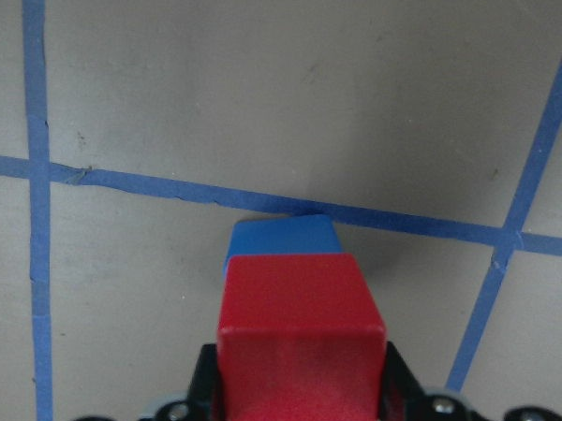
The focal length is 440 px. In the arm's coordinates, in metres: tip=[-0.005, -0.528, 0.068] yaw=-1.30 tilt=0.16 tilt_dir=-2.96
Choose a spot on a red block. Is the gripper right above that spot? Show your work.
Red block: at (303, 328)
Where the gripper would land: (296, 366)
Error right in the picture ≈ 0.000 m
Error up in the picture ≈ 0.030 m
Picture right, in the arm's axes = (cos(yaw), sin(yaw)) = (cos(-1.30), sin(-1.30)) = (0.267, -0.964)
Picture up, in the arm's axes = (-sin(yaw), cos(yaw)) = (0.964, 0.267)
Move = error right · picture right + error up · picture up = 0.000 · (0.267, -0.964) + 0.030 · (0.964, 0.267) = (0.029, 0.008) m
Goal = tip + move = (-0.005, -0.528) + (0.029, 0.008) = (0.024, -0.520) m
Distance to move = √(0.029² + 0.008²) = 0.030 m
Lined up (within 0.02 m)? 0.030 ≥ 0.02, so no
